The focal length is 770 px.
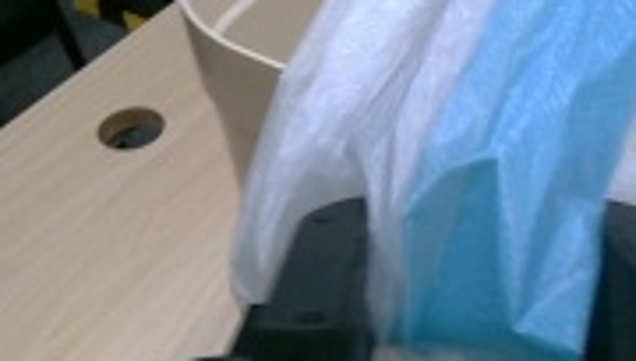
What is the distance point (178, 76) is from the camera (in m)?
0.648

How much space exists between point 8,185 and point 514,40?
52.5 centimetres

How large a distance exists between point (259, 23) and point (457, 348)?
129mm

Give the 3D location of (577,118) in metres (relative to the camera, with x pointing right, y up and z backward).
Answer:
(0.032, 0.008, -0.092)

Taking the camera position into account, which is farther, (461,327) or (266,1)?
(266,1)

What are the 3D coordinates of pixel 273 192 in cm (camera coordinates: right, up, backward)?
(-0.7, -0.2, -13.3)

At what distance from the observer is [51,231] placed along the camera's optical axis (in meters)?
0.530

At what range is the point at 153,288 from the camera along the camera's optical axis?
489mm

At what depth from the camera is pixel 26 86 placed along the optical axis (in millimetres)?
1684

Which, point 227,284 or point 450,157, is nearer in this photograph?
point 450,157

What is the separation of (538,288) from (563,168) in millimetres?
15

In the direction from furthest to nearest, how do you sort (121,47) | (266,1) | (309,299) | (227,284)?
(121,47), (227,284), (266,1), (309,299)

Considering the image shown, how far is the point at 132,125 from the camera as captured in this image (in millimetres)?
606

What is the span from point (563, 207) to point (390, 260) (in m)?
0.022

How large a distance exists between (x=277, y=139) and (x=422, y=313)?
0.164 feet

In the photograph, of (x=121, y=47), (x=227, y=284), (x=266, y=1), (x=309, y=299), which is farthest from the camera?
(x=121, y=47)

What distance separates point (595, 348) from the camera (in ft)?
0.295

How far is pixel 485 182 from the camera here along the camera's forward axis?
90 mm

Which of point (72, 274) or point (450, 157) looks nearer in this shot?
point (450, 157)

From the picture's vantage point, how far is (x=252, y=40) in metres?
0.201

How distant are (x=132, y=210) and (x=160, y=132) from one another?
3.24 inches

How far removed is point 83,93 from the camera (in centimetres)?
63.6

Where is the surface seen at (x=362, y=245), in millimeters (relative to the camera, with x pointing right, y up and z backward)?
(6, -8, -96)
